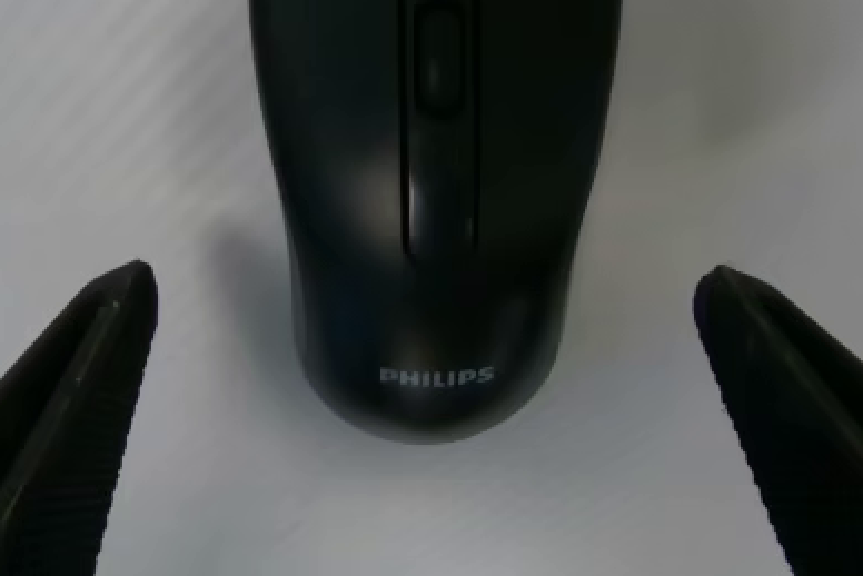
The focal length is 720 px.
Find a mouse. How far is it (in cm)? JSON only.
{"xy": [437, 18], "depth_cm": 10.9}
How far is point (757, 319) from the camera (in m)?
0.102
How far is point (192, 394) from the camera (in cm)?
17.5
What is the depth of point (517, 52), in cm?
11.1
